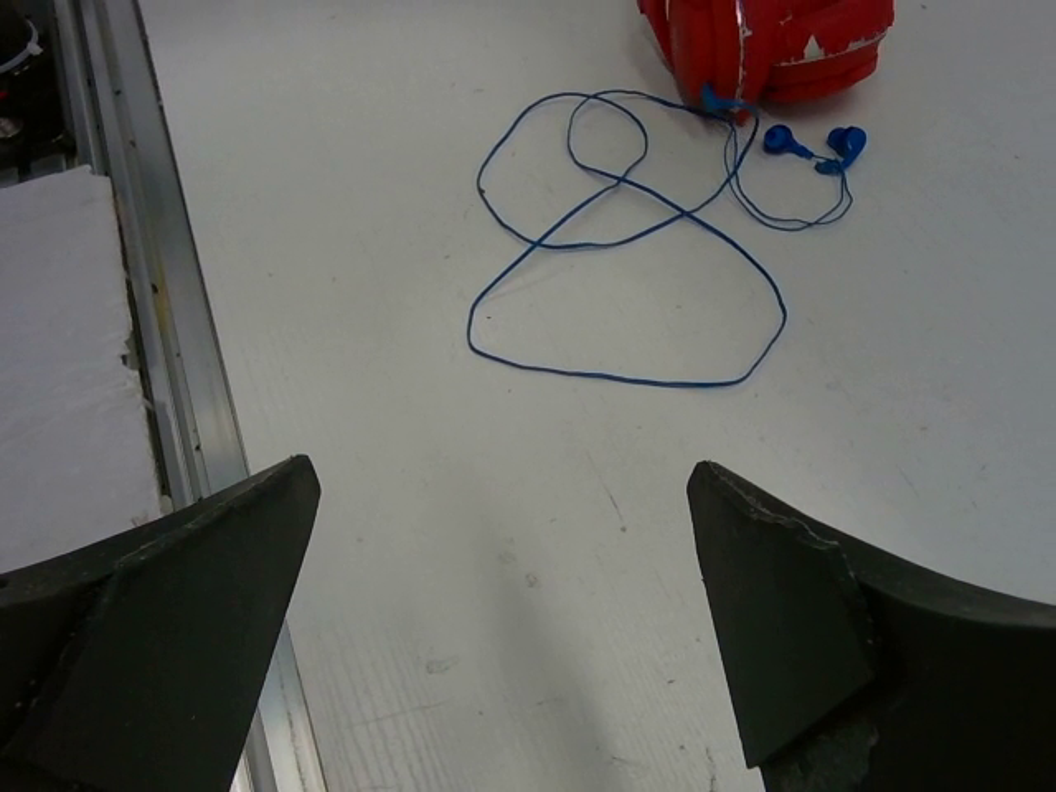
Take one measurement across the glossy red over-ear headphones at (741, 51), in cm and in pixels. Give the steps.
Real span ≈ 12.7 cm
Opposite edges: (664, 51), (876, 51)
Span in the image = 876 − 664 = 212 px
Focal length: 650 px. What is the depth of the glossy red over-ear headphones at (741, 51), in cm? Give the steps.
Distance from the camera = focal length × real span / span in the image = 650 × 12.7 / 212 = 38.9 cm
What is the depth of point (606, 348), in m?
0.340
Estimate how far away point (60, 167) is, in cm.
42.0
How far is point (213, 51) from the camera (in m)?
0.464
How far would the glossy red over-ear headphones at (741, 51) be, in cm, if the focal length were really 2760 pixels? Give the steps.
Distance from the camera = focal length × real span / span in the image = 2760 × 12.7 / 212 = 165.3 cm
